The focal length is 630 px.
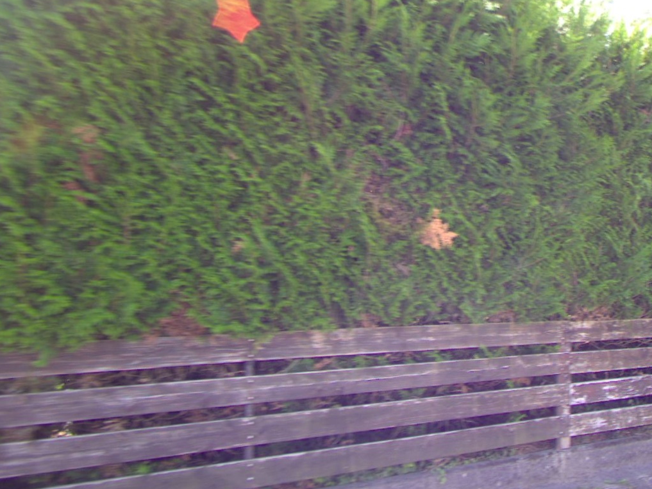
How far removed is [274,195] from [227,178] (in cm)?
25

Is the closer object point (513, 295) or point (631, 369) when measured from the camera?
point (513, 295)

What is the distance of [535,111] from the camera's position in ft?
11.6

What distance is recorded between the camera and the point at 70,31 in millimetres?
2754

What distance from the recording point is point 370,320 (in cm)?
358

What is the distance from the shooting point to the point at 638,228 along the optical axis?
415 cm

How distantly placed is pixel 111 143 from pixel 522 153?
2239 mm

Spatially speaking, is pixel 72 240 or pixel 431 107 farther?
pixel 431 107

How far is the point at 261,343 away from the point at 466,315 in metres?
1.25

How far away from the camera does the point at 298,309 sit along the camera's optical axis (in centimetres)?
331

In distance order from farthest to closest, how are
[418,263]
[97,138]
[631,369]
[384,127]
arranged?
1. [631,369]
2. [418,263]
3. [384,127]
4. [97,138]

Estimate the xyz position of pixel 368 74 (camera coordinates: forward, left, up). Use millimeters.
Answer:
(3208, -222, 826)

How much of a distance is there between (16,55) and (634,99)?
3.47 m

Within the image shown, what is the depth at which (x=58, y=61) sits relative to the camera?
109 inches

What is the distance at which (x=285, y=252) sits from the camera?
3270 millimetres

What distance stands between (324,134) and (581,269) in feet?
6.58

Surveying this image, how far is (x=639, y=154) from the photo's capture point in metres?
4.16

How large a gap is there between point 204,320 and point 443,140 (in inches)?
62.6

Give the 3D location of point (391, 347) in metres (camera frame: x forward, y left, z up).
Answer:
(3.60, -0.38, -0.56)

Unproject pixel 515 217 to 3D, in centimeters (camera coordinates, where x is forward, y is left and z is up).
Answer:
(381, -118, 16)

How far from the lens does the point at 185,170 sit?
3098 millimetres

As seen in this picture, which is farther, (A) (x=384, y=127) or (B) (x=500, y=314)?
(B) (x=500, y=314)

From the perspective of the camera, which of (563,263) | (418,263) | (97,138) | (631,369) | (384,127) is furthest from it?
(631,369)
